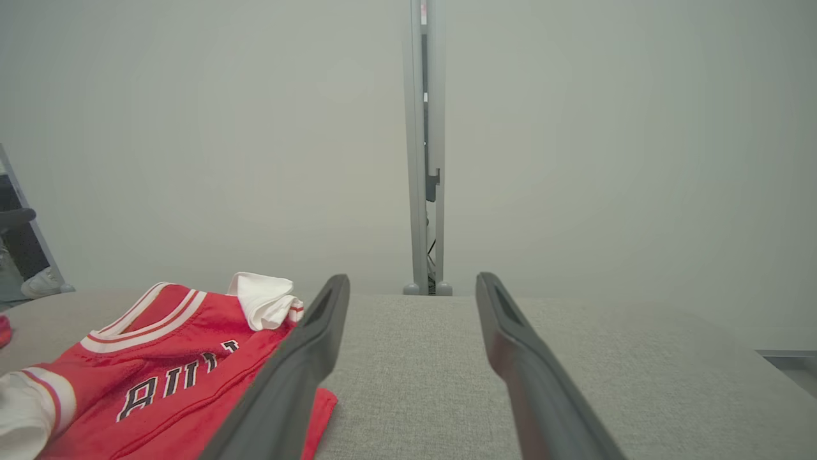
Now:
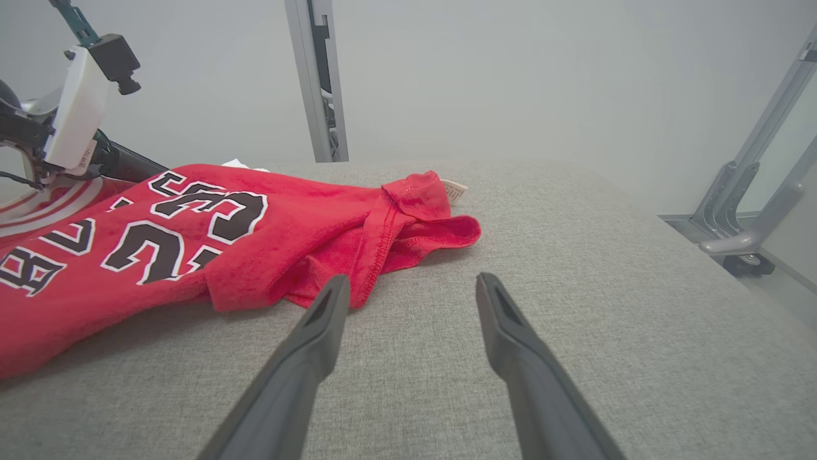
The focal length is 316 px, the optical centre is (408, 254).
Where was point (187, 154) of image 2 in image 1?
[308, 269]
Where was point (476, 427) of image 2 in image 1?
out of view
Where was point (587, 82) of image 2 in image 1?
[687, 218]
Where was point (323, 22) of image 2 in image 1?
[436, 173]
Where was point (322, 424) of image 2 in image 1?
out of view
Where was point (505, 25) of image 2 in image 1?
[599, 172]
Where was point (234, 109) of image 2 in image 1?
[353, 236]
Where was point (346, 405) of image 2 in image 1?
out of view
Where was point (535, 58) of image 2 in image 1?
[630, 198]
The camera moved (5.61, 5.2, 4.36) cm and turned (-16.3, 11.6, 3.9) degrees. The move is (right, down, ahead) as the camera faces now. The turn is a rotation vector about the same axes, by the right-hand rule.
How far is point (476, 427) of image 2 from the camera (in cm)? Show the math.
Same point in image 1: out of view, so can't triangulate
Estimated depth ≈ 13.9 cm
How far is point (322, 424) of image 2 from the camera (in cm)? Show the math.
Same point in image 1: out of view, so can't triangulate
Estimated depth ≈ 13.6 cm
